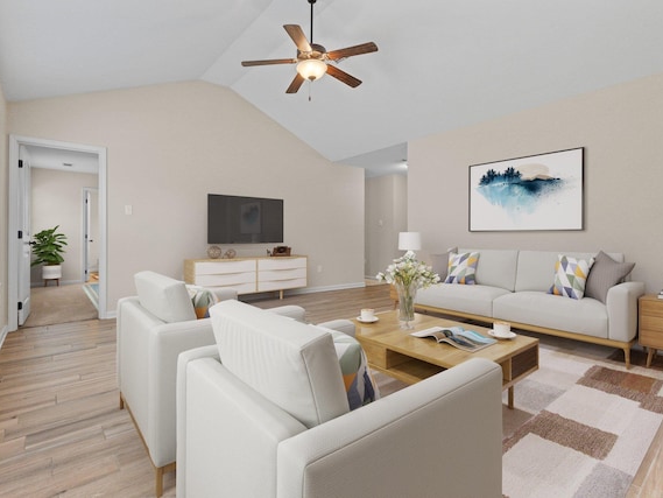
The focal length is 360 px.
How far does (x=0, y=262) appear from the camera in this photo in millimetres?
3345

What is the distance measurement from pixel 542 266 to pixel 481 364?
3194mm

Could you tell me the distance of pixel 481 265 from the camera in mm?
4331

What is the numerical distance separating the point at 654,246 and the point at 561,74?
1.85m

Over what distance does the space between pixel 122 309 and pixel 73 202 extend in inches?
294

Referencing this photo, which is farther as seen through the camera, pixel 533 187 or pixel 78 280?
pixel 78 280

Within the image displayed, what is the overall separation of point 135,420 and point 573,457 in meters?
2.08

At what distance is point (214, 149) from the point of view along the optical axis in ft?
17.3

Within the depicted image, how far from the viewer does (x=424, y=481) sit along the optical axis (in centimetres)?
88

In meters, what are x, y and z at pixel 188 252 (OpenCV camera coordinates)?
(-2.06, 0.05, 5.05)

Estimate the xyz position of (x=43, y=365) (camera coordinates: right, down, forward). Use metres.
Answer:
(-2.29, 0.93, 2.75)

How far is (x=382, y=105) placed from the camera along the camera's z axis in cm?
484

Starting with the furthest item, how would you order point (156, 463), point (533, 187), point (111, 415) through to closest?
point (533, 187) > point (111, 415) > point (156, 463)

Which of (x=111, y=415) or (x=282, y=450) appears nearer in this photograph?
(x=282, y=450)

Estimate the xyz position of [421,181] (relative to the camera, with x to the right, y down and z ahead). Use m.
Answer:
(1.31, -1.00, 5.38)

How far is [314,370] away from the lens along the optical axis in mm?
810

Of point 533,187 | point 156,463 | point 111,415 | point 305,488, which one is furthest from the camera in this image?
point 533,187

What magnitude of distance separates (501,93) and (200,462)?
14.7ft

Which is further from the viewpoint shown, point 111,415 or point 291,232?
point 291,232

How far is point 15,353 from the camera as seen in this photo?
300 centimetres

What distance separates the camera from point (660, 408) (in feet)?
7.25

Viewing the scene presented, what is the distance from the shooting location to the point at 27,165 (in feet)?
14.3

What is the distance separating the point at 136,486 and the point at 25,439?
32.8 inches
